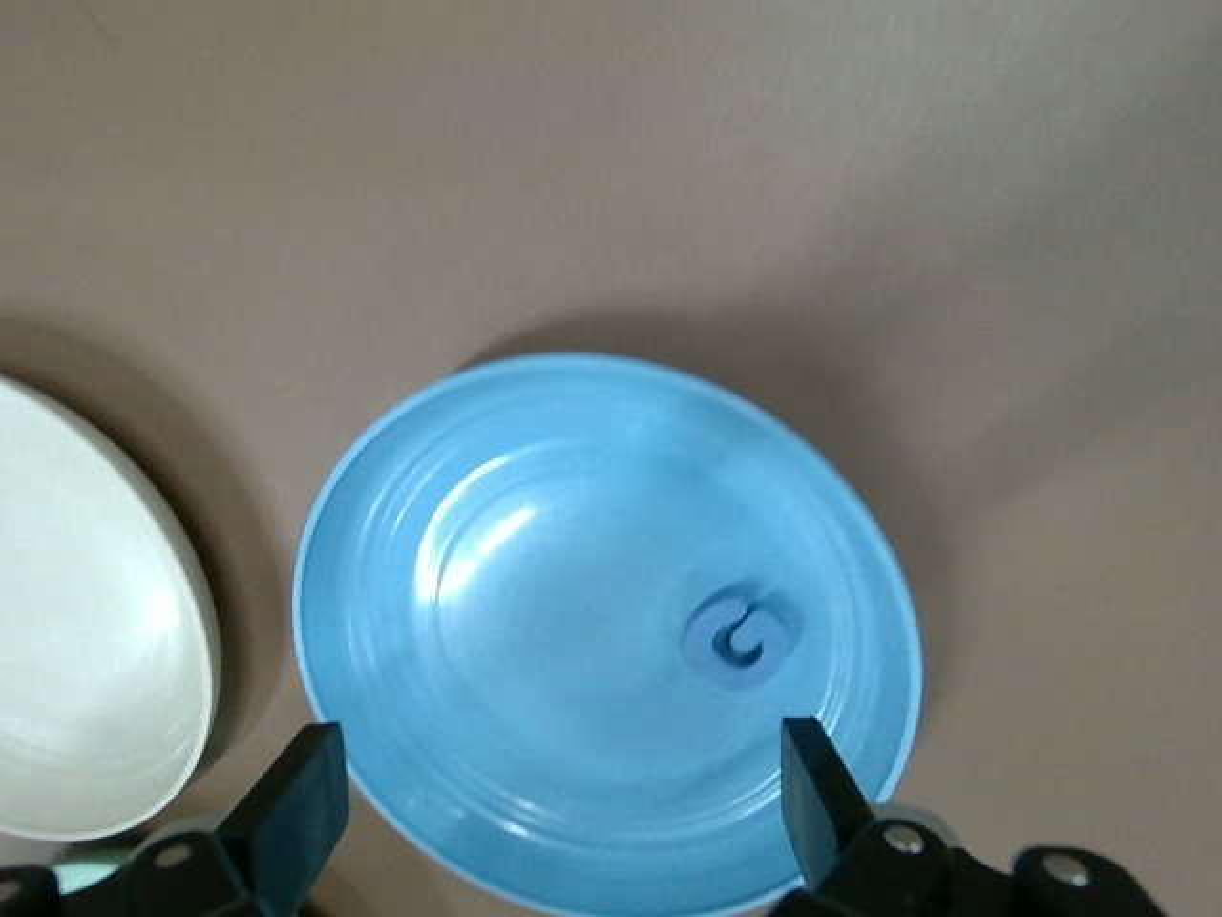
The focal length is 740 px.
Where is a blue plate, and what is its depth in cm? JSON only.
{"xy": [537, 575], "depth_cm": 25.0}
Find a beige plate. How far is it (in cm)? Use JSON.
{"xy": [75, 633], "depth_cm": 29.8}
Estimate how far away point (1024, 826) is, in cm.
24.9
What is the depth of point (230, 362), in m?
0.255
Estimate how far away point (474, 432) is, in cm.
23.1
